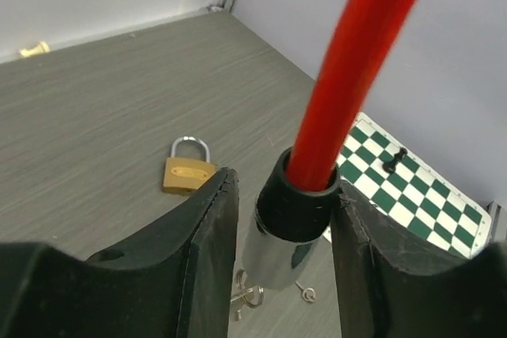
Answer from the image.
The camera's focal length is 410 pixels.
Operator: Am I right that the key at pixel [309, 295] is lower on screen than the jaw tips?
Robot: Yes.
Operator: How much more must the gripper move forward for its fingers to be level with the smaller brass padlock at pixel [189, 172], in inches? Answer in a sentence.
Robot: Depth-wise, along the approach, the smaller brass padlock at pixel [189, 172] lies in front of the fingers by 9.1 in.
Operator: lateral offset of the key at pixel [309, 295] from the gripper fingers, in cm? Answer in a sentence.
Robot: The lateral shift required before the jaws line up with the key at pixel [309, 295] is 2.3 cm right.
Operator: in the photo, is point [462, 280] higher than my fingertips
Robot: No.
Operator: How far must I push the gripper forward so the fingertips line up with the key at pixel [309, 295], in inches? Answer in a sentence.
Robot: Depth-wise, along the approach, the key at pixel [309, 295] lies in front of the fingers by 3.6 in.
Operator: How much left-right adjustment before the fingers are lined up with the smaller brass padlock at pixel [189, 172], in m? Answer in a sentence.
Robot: The side-to-side move that centers the gripper on the smaller brass padlock at pixel [189, 172] is 0.136 m left.
